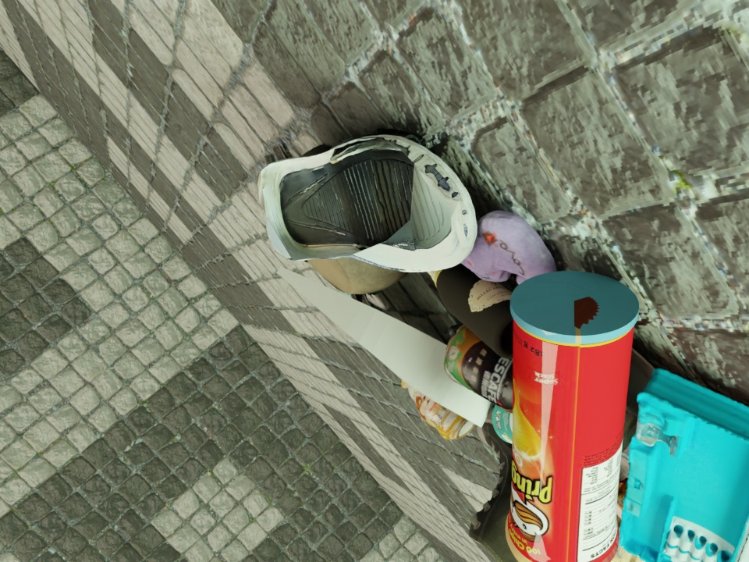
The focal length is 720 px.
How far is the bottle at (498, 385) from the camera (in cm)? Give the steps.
Edges: (450, 338), (644, 386)
True size across the view ~ 16.6 cm
Size in the image = sqrt((644 - 450)**2 + (386 - 338)**2) = 200 px
Distance = focal length * true size / size in the image = 720 * 16.6 / 200 = 59.8 cm
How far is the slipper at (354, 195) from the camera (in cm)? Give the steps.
Edges: (260, 203), (473, 204)
True size across the view ~ 17.7 cm
Size in the image = sqrt((473 - 260)**2 + (204 - 203)**2) = 213 px
Distance = focal length * true size / size in the image = 720 * 17.7 / 213 = 59.8 cm
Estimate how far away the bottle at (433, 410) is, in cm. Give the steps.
Edges: (400, 384), (473, 428)
True size across the view ~ 11.2 cm
Size in the image = sqrt((473 - 400)**2 + (428 - 384)**2) = 85 px
Distance = focal length * true size / size in the image = 720 * 11.2 / 85 = 94.9 cm
